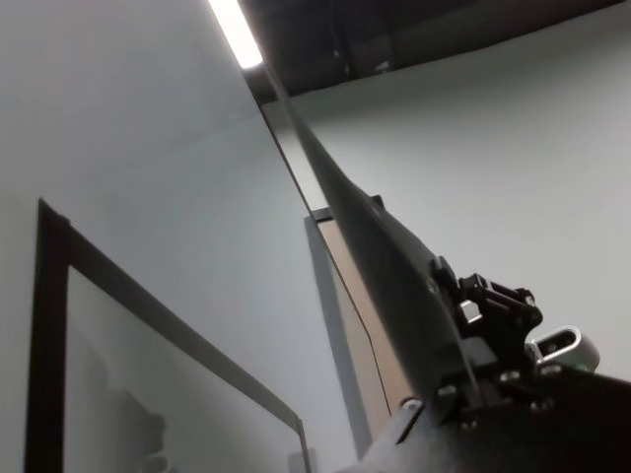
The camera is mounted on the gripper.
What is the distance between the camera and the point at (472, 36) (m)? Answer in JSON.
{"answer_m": 2.426}

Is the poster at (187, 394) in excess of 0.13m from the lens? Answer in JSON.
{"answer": true}

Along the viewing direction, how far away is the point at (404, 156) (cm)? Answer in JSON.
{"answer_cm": 228.1}

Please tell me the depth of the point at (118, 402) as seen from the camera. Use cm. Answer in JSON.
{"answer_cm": 20.4}

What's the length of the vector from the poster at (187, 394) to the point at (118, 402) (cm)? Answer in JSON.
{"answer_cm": 6.2}

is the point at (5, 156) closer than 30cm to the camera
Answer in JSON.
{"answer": true}

